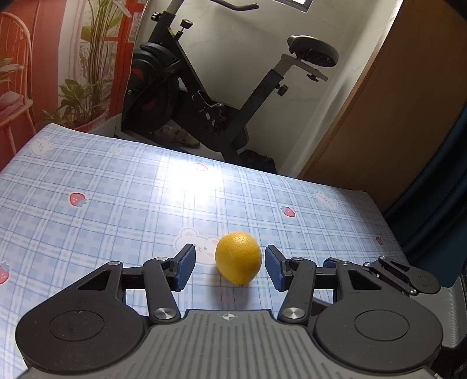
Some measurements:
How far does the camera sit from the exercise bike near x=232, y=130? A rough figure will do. 36 in
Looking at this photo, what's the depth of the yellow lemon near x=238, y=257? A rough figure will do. 9 in
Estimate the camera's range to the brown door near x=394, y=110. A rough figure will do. 16 in
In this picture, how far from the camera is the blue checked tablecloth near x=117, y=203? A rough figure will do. 10 in
